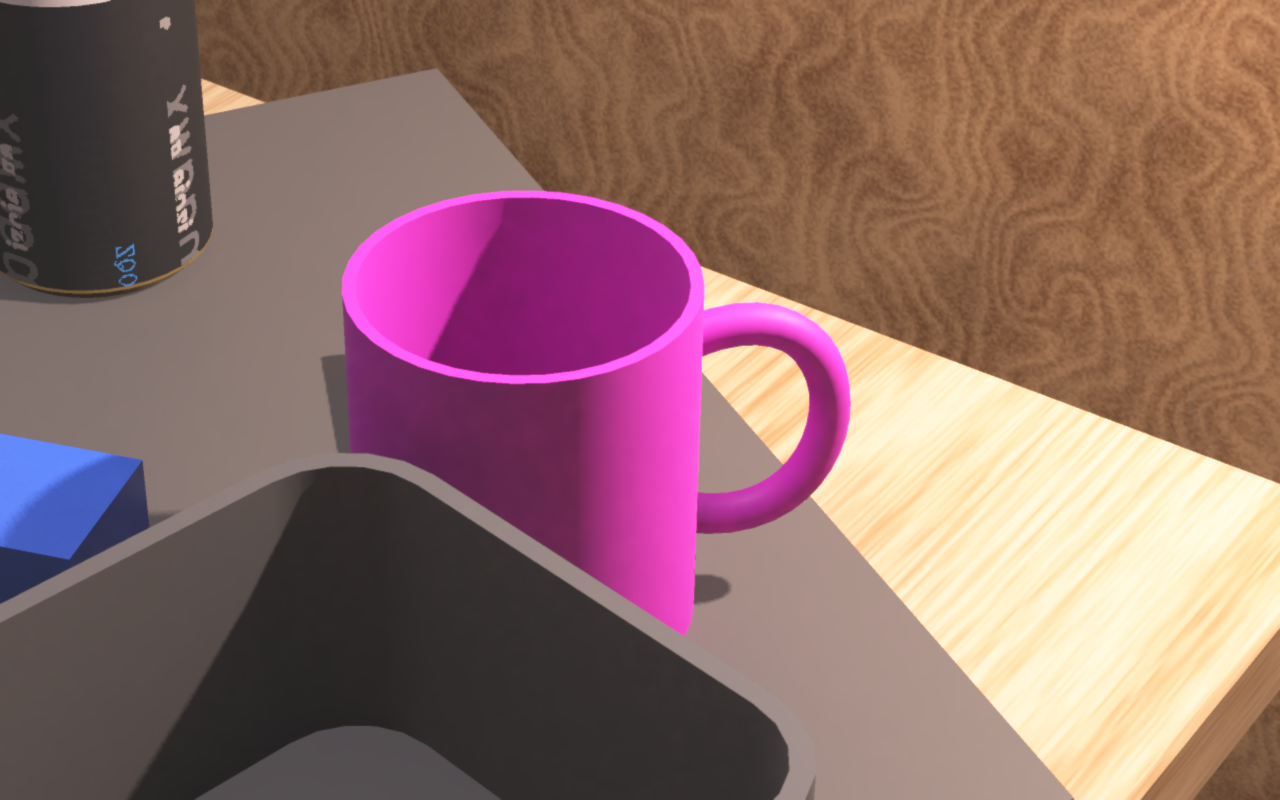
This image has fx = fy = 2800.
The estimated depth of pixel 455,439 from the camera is 604 mm.
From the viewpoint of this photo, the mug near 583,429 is 602 mm away.
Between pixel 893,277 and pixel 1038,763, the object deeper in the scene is pixel 893,277.
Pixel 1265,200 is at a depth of 979 mm.
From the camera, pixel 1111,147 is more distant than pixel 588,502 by 393 mm.
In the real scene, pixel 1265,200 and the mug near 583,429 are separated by 449 mm, point to point.
